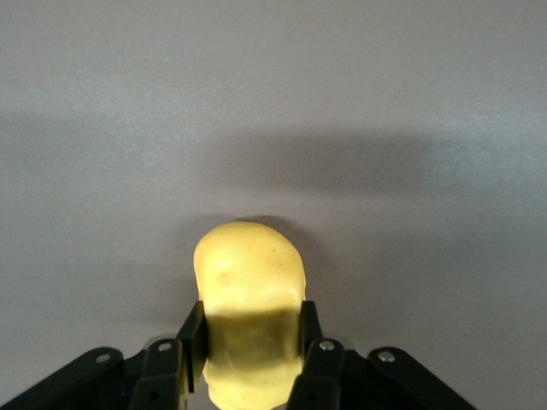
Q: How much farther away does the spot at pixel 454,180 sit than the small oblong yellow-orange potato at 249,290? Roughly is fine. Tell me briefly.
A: 30 millimeters farther.
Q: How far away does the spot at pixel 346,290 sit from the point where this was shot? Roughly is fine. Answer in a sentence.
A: The spot at pixel 346,290 sits about 178 millimeters away.
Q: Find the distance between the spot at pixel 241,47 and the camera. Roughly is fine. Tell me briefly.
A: Approximately 156 millimeters.
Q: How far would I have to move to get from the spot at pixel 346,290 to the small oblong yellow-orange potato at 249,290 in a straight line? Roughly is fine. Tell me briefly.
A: Just about 65 millimeters.
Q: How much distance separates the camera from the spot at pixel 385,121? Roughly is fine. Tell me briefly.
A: Somewhere near 162 millimeters.
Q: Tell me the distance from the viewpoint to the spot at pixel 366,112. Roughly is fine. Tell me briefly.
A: Roughly 161 millimeters.
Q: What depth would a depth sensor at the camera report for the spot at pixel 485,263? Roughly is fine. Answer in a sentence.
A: I'd estimate 174 millimeters.
